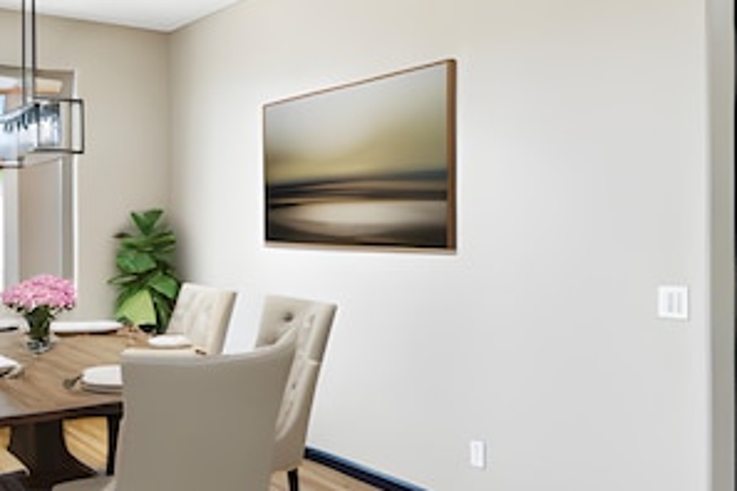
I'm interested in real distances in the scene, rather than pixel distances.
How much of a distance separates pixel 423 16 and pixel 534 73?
789mm

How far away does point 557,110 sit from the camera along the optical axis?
10.9ft

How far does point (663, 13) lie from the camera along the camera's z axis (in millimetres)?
2953

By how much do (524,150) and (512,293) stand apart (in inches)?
23.8

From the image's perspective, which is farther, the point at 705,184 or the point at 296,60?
the point at 296,60

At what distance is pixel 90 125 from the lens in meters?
5.80

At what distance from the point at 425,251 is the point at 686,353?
136 cm

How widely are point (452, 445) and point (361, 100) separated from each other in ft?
5.85

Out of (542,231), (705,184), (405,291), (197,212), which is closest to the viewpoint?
(705,184)

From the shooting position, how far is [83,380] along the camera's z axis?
2689 mm

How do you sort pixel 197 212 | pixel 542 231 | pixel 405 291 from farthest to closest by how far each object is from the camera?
pixel 197 212, pixel 405 291, pixel 542 231

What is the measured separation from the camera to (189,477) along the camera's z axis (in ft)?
6.99

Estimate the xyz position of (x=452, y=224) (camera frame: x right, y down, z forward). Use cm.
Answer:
(38, -10, 381)

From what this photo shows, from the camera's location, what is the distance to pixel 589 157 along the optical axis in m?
3.21

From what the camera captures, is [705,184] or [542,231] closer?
[705,184]

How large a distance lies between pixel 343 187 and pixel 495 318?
1.23 metres

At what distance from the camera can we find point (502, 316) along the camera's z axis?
11.7 ft

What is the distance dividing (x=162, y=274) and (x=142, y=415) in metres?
3.99

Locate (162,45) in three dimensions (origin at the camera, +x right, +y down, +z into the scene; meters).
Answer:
(-1.57, -1.51, 6.15)

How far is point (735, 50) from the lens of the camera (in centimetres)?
293

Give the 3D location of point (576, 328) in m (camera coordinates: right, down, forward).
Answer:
(0.80, 0.32, 3.27)

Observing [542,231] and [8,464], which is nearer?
[542,231]

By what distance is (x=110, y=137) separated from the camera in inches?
231
